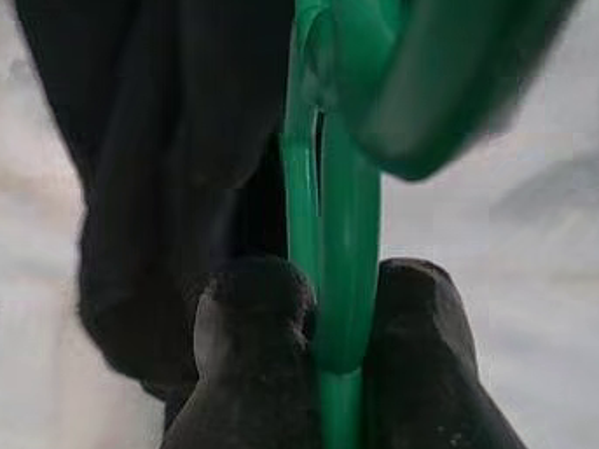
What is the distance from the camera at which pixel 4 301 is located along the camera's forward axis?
0.831 metres

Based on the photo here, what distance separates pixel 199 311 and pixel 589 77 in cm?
95.7

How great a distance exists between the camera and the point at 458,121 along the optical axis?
0.237 ft

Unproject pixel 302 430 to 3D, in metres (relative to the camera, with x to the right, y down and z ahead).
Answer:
(0.000, 0.019, 0.063)

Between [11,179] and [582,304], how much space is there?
72.7 cm

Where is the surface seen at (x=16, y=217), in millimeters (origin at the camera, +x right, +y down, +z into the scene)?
(-363, -9, 882)

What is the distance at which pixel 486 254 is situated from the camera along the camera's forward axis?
85.2 cm

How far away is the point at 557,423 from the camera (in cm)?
76.0

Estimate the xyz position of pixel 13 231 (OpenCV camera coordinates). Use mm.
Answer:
(-364, 9, 873)

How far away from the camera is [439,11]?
67 mm

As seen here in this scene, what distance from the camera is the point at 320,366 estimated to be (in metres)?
0.075

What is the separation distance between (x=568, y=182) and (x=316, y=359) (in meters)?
0.875

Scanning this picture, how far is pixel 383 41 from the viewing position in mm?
80

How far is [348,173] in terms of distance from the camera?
0.243 feet

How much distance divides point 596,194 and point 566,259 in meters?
0.095

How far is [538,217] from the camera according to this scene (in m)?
0.868
